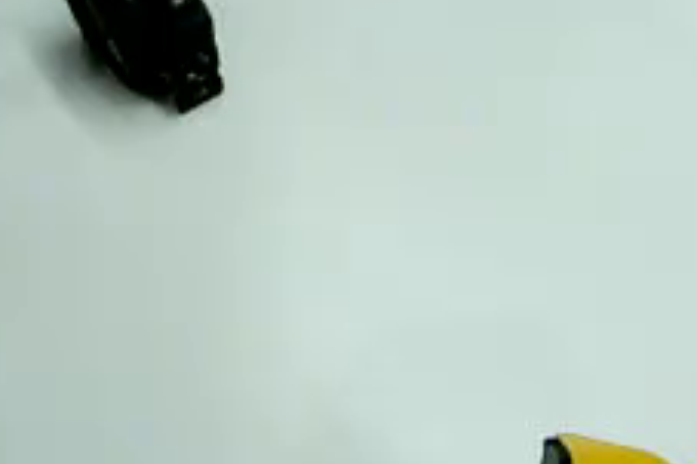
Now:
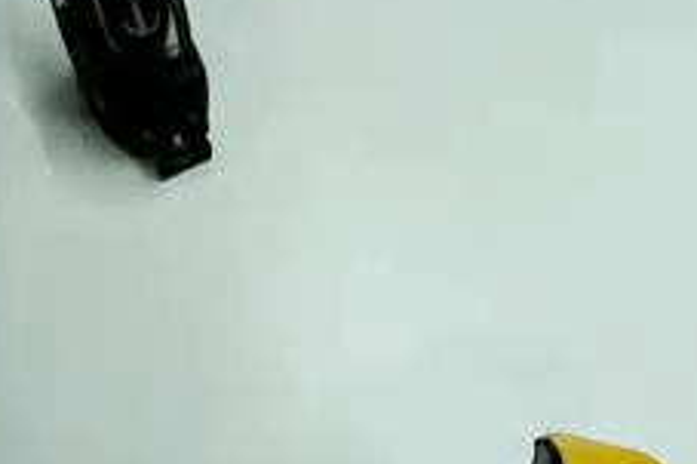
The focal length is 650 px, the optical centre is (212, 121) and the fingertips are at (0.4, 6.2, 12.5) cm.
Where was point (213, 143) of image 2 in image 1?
[224, 78]
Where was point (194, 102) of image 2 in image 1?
[203, 44]
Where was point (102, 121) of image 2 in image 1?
[118, 70]
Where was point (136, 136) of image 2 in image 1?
[154, 79]
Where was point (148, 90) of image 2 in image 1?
[160, 37]
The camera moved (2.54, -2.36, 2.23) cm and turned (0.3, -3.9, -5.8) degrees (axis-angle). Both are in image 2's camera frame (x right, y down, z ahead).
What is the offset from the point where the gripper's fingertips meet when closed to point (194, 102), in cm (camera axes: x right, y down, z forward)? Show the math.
Same point in image 1: (203, 44)
Lens distortion: small
Without the rotation = (203, 44) rotated by (-0.3, 3.9, 5.8) degrees = (255, 49)
Shift in x = 255 - 194 = 61 px
Pixels from centre = 255 - 212 = 43 px
Depth = (focal length * move right - pixels from centre * move ahead) / shift = (650 * 2.54 - 43 * 2.23) / 61 = (1651 - 95.89) / 61 = 1555.11 / 61 = 25.5 cm
Right of the camera = (x - centre x) * depth / focal length = (194 - 212) * 25.5 / 650 = -0.7 cm
Down from the camera = (y - centre y) * depth / focal length = (102 - 121) * 25.5 / 650 = -0.7 cm
From the fingertips = (right, down, depth) - fingertips = (-0.7, -0.7, 25.5) - (0.4, 6.2, 12.5) = (-1.1, -6.9, 13.0) cm
If I closed now, would that point be between the fingertips? no
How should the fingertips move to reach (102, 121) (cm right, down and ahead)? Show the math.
Same point in image 1: (118, 70)
Lens distortion: small
Without the rotation = (118, 70) rotated by (-0.3, 3.9, 5.8) degrees = (168, 67)
Shift in x = 168 - 102 = 66 px
Pixels from centre = 168 - 212 = -44 px
Depth = (focal length * move right - pixels from centre * move ahead) / shift = (650 * 2.54 - (-44) * 2.23) / 66 = (1651 - (-98.12)) / 66 = 1749.12 / 66 = 26.5 cm
Right of the camera = (x - centre x) * depth / focal length = (102 - 212) * 26.5 / 650 = -4.5 cm
Down from the camera = (y - centre y) * depth / focal length = (121 - 121) * 26.5 / 650 = 0.0 cm
From the fingertips = (right, down, depth) - fingertips = (-4.5, 0.0, 26.5) - (0.4, 6.2, 12.5) = (-4.9, -6.2, 14.0) cm
If I closed now, would that point be between the fingertips? no
